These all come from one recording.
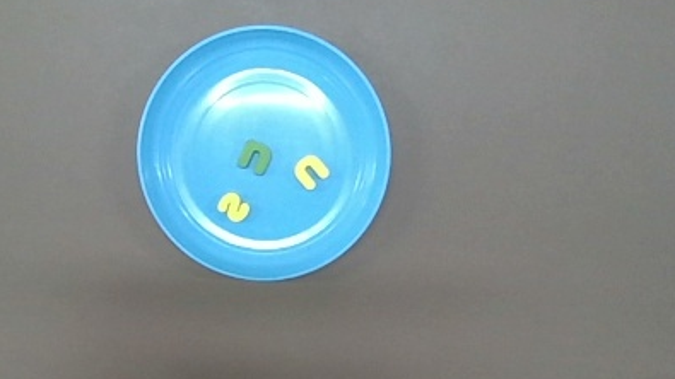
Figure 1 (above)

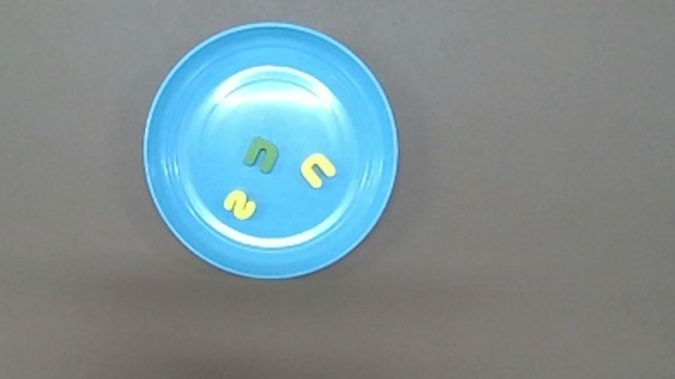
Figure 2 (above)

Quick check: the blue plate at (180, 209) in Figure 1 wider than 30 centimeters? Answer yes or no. no
